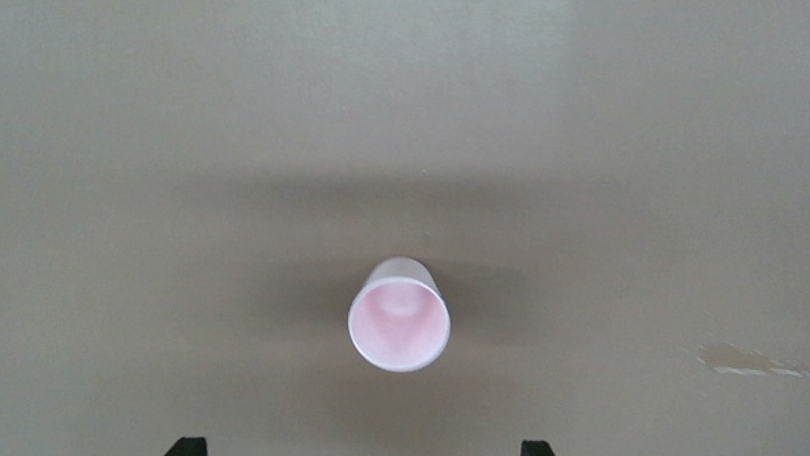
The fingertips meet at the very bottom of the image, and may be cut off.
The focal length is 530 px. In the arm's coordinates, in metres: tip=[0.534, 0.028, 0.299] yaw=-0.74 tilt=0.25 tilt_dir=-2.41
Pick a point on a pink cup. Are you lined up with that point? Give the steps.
Pink cup: at (398, 320)
Where the gripper would land: (396, 204)
Error right in the image ≈ 0.000 m
Error up in the image ≈ -0.102 m
Image right, in the arm's axes = (cos(yaw), sin(yaw)) = (cos(-0.74), sin(-0.74)) = (0.738, -0.674)
Image up, in the arm's axes = (-sin(yaw), cos(yaw)) = (0.674, 0.738)
Move = error right × image right + error up × image up = 0.000 × (0.738, -0.674) + (-0.102) × (0.674, 0.738) = (-0.069, -0.075) m
Target = tip + move = (0.534, 0.028) + (-0.069, -0.075) = (0.465, -0.047) m
Length of the move = √((-0.069)² + (-0.075)²) = 0.102 m
Lined up (within 0.02 m)? 0.102 ≥ 0.02, so no
